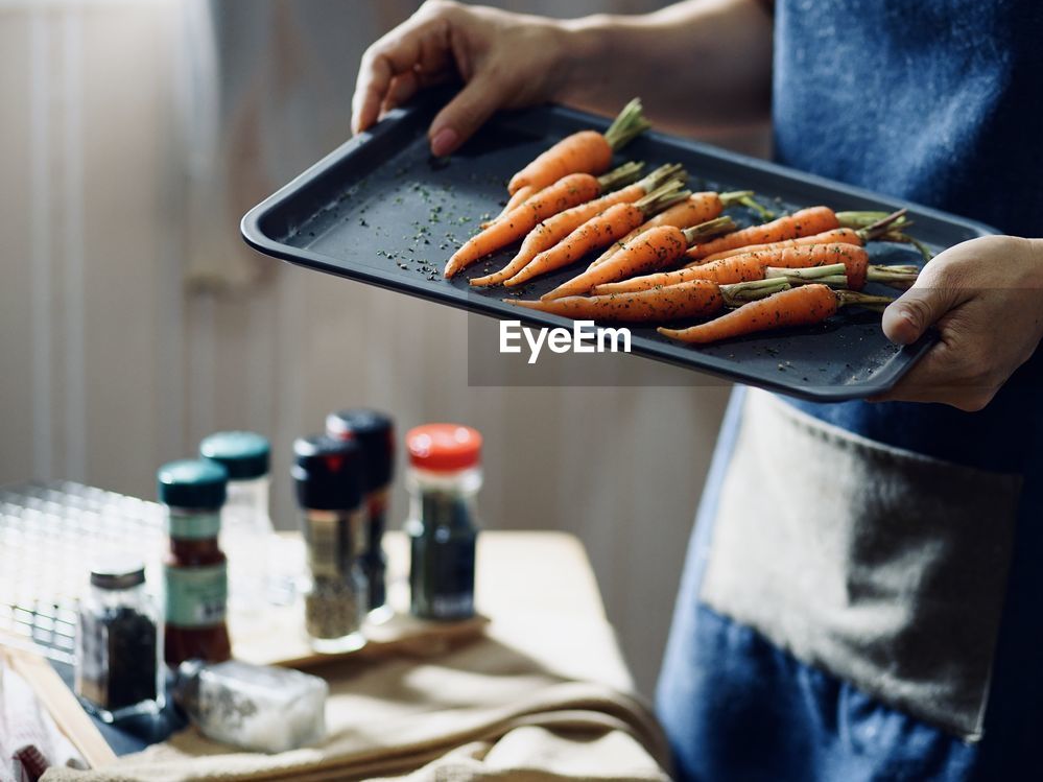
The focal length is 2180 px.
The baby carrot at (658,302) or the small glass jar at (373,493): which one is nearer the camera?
The baby carrot
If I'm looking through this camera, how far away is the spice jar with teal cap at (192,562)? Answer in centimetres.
Roughly 116.8 cm
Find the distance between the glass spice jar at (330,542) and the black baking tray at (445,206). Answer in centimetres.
Roughly 22.0 cm
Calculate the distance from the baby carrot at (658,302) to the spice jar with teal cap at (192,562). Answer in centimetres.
Roughly 30.0 cm
